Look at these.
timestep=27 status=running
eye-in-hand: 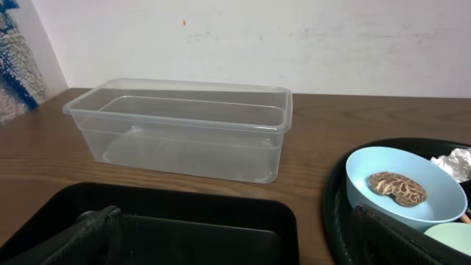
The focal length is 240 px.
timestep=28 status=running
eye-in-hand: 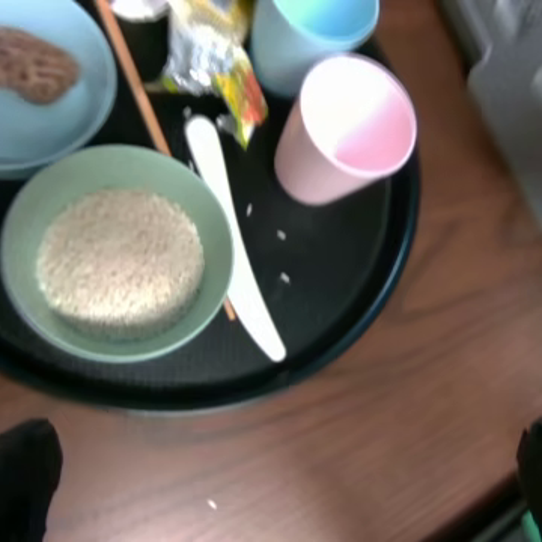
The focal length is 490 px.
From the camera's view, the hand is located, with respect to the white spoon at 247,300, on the right.
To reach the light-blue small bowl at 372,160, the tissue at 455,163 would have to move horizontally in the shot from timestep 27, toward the left.
